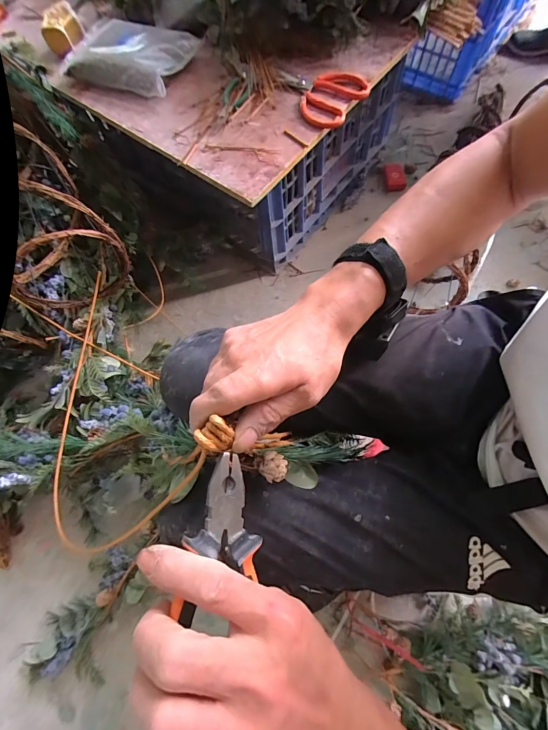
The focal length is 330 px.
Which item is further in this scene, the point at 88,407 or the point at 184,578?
the point at 88,407

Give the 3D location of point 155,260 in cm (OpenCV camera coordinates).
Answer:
(-29.0, -25.7, 81.2)

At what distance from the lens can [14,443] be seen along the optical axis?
57.4 cm

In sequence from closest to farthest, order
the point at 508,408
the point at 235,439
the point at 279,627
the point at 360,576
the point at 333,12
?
the point at 279,627, the point at 235,439, the point at 360,576, the point at 508,408, the point at 333,12

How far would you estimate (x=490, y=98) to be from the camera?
3.596ft

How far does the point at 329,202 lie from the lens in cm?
100.1

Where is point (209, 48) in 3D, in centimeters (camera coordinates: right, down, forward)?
(-11.3, -55.8, 58.4)

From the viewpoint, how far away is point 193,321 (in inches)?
36.87

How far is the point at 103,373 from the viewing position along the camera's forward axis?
62.3 cm

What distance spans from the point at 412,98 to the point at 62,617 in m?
1.77

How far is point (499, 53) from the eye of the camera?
1128mm

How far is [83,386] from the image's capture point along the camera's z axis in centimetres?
61.5

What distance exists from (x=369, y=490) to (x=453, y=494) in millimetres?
85

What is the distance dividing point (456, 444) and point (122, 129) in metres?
0.70

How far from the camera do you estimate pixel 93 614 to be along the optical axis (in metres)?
0.68

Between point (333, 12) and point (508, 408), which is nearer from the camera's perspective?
point (508, 408)

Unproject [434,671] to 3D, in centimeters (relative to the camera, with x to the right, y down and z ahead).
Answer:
(28.6, 54.6, 59.0)

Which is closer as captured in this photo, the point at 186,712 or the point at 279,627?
the point at 186,712

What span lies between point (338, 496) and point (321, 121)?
1.870ft

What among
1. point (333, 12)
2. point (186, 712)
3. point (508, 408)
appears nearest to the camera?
point (186, 712)

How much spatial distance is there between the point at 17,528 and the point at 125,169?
40.29 inches

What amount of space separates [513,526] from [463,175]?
334 millimetres

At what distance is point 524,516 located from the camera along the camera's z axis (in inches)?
12.89
